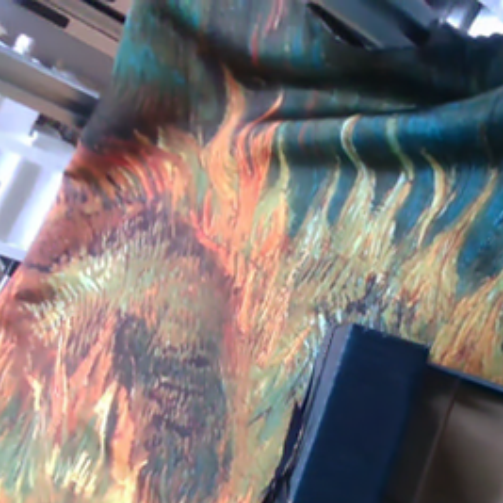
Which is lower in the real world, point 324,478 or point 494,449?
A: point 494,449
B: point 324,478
A
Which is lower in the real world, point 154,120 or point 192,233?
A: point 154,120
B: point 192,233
B
